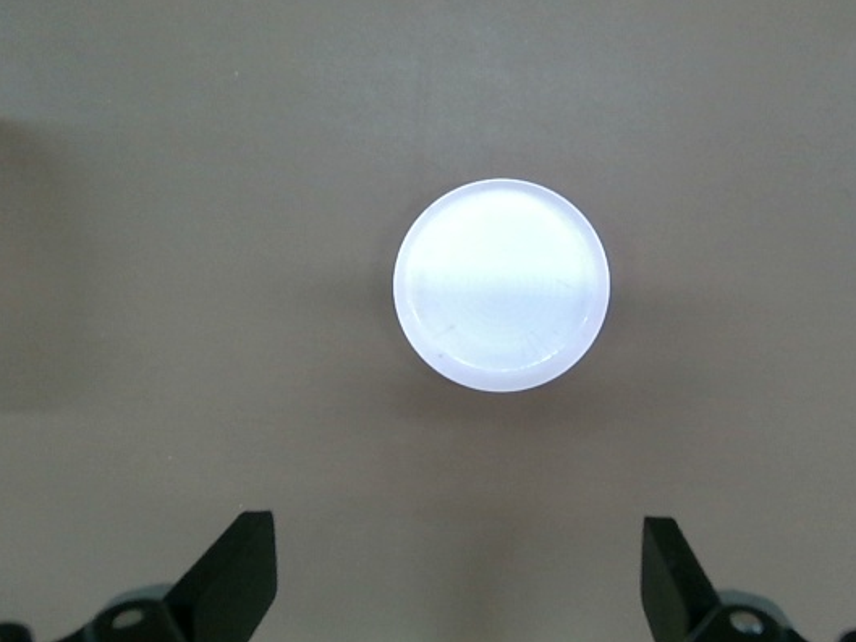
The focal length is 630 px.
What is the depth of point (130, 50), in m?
0.509
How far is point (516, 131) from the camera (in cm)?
52.7
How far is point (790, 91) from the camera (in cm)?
52.6
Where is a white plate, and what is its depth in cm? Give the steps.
Pixel: (499, 272)
Opposite edges: (394, 285), (609, 285)
Apparent span = 609 - 394 = 215 px
Real span ≈ 18.4 cm
Depth = focal length × real span / apparent span = 630 × 18.4 / 215 = 53.9 cm
